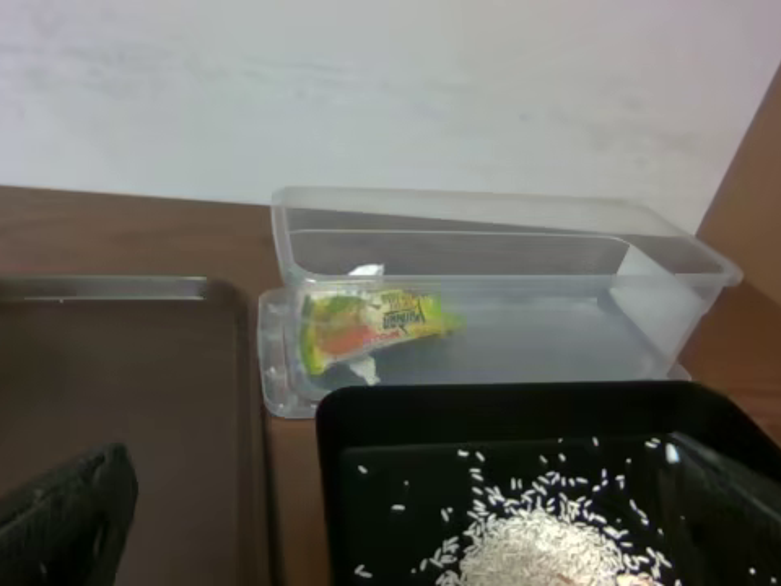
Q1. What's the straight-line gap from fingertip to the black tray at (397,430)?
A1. 22.5 centimeters

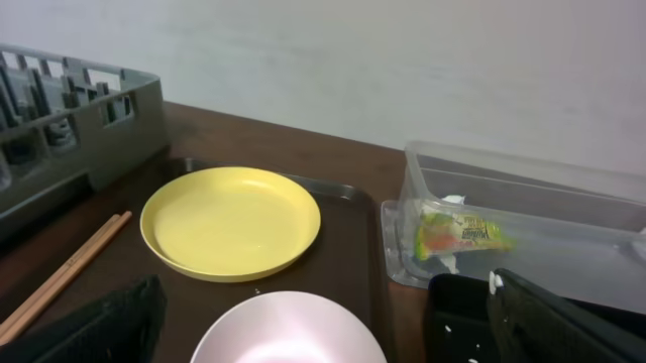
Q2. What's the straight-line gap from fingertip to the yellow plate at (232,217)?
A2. 29.4 centimeters

